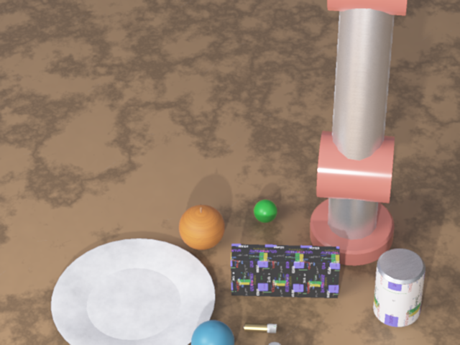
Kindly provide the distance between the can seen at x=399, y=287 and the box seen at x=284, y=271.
0.19 meters.
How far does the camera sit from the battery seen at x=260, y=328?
2.05 meters.
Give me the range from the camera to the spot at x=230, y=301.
2.11 meters.
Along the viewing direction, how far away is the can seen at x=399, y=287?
2.00 meters.
